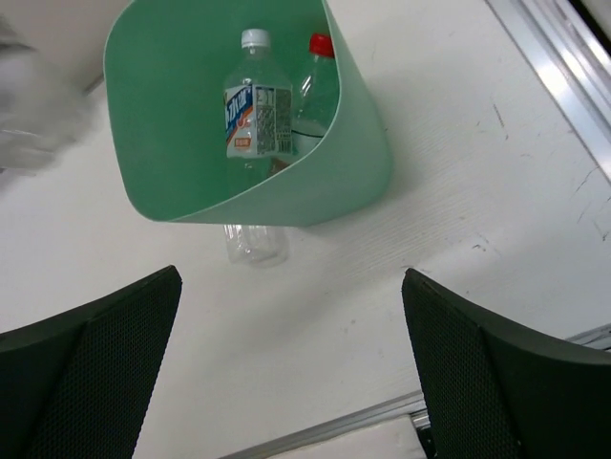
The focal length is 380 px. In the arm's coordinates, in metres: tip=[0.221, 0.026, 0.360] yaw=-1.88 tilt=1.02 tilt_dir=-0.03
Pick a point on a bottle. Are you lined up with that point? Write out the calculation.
Bottle: pixel (317, 90)
Spot straight below the gripper: (412, 267)
Error right in the image ≈ -0.089 m
Error up in the image ≈ 0.199 m
Image right, in the arm's axes = (cos(yaw), sin(yaw)) = (cos(-1.88), sin(-1.88)) = (-0.304, -0.953)
Image up, in the arm's axes = (-sin(yaw), cos(yaw)) = (0.953, -0.304)
Move = error right · image right + error up · image up = -0.089 · (-0.304, -0.953) + 0.199 · (0.953, -0.304) = (0.217, 0.024) m
New position = tip + move = (0.221, 0.026) + (0.217, 0.024) = (0.438, 0.050) m
Length of the move = √(0.217² + 0.024²) = 0.218 m
Lined up (within 0.02 m)? 0.218 ≥ 0.02, so no
